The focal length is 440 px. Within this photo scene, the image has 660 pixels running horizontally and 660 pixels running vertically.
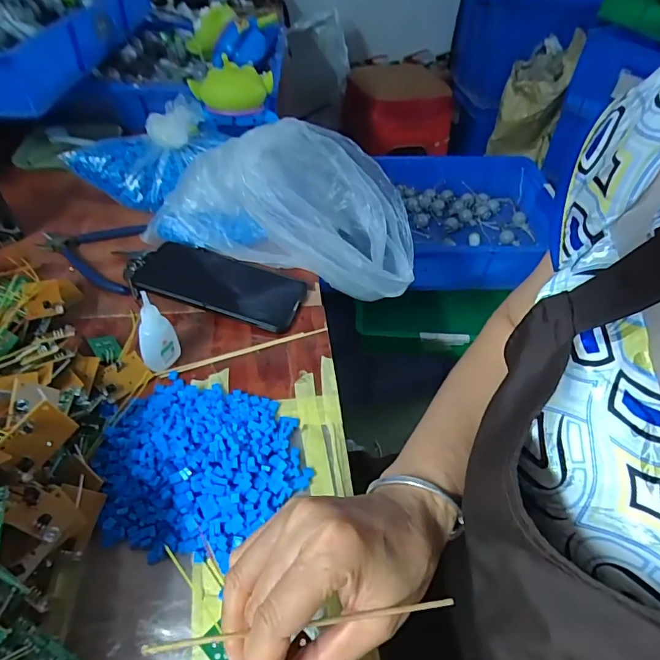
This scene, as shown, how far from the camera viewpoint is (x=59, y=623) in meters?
0.28

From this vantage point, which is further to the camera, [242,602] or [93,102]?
[93,102]

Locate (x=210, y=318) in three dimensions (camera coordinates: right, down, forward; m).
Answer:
(-0.128, -0.013, 0.474)

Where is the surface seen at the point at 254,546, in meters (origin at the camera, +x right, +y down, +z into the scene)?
(-0.038, 0.110, 0.225)

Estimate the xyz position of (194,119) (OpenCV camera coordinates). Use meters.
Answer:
(-0.181, -0.282, 0.595)

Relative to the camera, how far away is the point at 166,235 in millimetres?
547

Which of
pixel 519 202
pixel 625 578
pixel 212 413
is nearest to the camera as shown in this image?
pixel 625 578

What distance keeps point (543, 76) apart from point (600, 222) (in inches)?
82.45

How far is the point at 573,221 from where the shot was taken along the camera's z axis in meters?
0.26

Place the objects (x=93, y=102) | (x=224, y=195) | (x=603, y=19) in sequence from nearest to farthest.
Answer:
(x=224, y=195), (x=93, y=102), (x=603, y=19)

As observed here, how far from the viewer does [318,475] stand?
0.35 meters

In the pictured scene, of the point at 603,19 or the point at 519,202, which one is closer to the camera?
the point at 519,202

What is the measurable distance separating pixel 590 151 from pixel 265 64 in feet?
2.99

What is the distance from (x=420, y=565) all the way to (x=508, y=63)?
8.935 feet

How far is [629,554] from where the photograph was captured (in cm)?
17.4

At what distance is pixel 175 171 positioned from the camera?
616 millimetres

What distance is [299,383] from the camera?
414 mm

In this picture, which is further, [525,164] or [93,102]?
[525,164]

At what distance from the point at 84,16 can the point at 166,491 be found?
90.0 centimetres

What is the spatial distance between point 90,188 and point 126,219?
0.264 ft

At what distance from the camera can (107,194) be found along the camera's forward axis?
624mm

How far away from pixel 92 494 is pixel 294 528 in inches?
7.35

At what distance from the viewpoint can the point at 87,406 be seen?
37.5 cm
